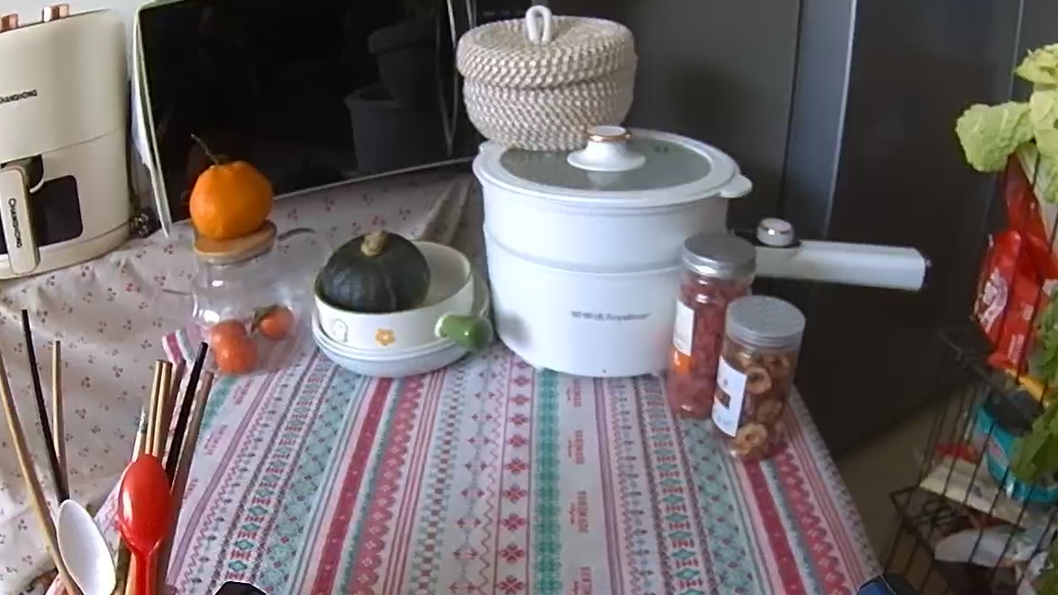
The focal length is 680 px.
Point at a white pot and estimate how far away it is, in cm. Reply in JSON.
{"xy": [603, 259], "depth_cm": 53.9}
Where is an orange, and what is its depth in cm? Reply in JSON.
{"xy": [231, 209], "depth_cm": 55.9}
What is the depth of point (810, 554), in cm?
44.3
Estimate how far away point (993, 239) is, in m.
0.475
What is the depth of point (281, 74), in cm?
62.8
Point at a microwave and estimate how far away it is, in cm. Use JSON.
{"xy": [332, 80], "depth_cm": 66.6}
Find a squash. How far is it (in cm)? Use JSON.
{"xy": [383, 301], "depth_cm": 58.7}
